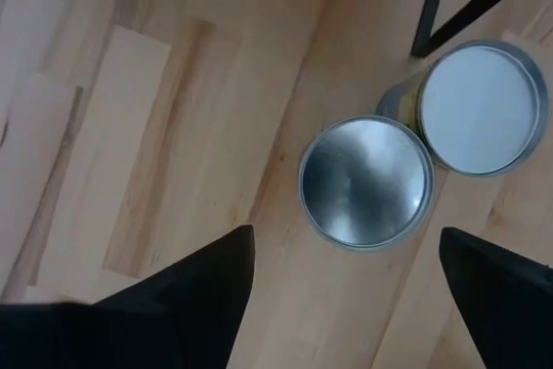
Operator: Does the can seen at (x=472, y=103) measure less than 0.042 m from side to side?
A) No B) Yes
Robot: A) No
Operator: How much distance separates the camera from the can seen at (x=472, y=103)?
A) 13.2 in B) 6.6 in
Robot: B) 6.6 in
